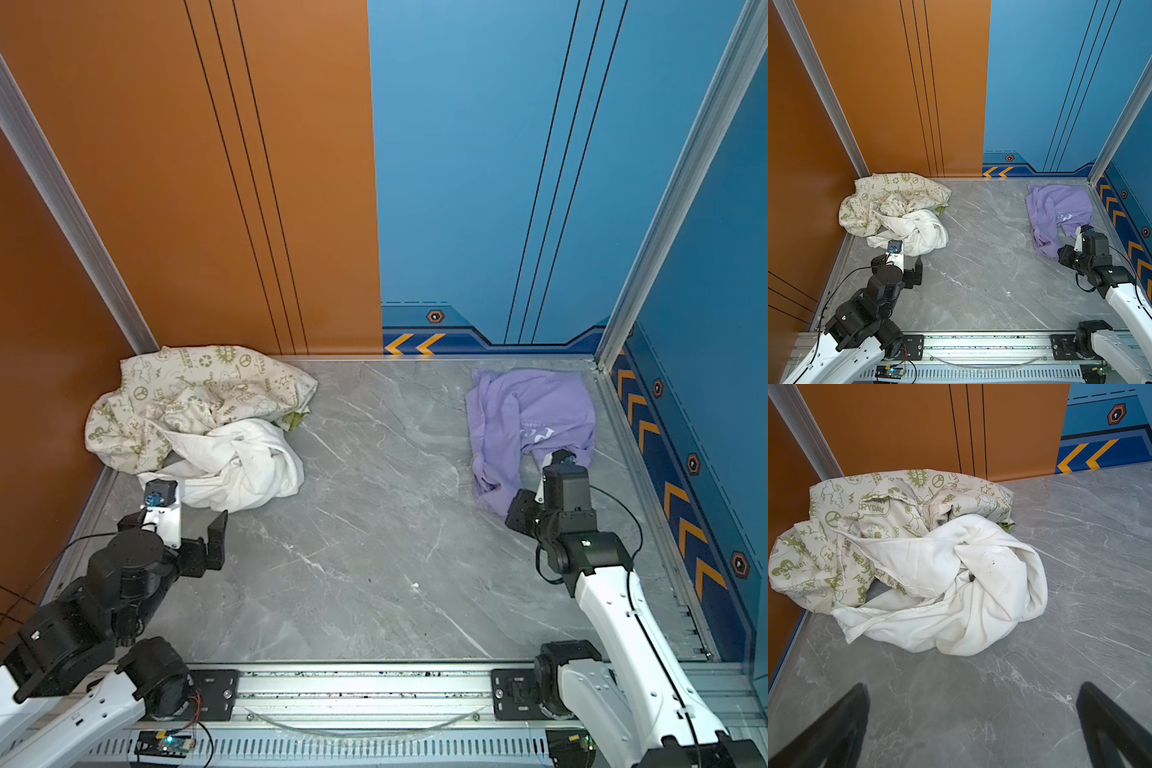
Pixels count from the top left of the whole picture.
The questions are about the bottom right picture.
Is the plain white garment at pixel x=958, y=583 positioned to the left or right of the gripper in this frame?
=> Left.
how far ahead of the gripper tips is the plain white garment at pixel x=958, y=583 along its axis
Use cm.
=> 20.7 cm.
